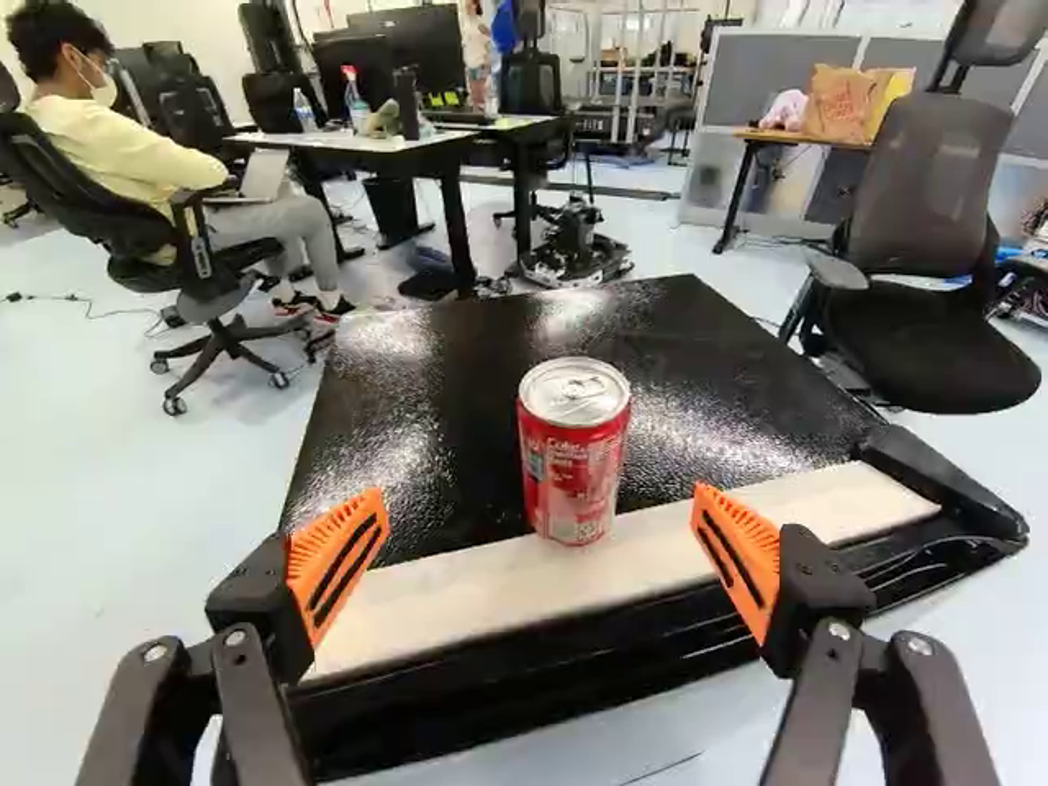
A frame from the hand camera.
| width of the red drink can at (572, 452) | 5.2 cm. |
| farther from camera (the office chair at (926, 246) vs the red drink can at (572, 452)) | The office chair. |
| approx. length of the red drink can at (572, 452) | 11.1 cm. |
